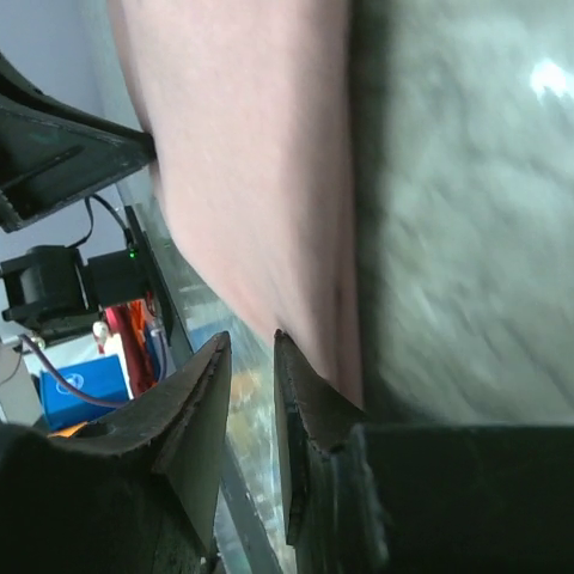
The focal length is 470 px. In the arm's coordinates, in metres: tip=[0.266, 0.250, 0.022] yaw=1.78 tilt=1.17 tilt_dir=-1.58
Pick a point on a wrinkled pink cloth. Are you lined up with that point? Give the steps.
Wrinkled pink cloth: pixel (237, 84)
Where the gripper would land if lowered vertically: (274, 336)
Offset right in the image ≈ -0.016 m
Offset up in the image ≈ 0.074 m
Image right, in the arm's axes = (cos(yaw), sin(yaw)) = (cos(1.78), sin(1.78)) = (-0.208, 0.978)
Image up, in the arm's axes = (-sin(yaw), cos(yaw)) = (-0.978, -0.208)
Move = offset right × image right + offset up × image up = -0.016 × (-0.208, 0.978) + 0.074 × (-0.978, -0.208) = (-0.069, -0.031) m
Target = tip + move = (0.266, 0.250) + (-0.069, -0.031) = (0.197, 0.219) m
Distance to move = √((-0.069)² + (-0.031)²) = 0.076 m
Lined up (within 0.02 m)? 0.076 ≥ 0.02, so no
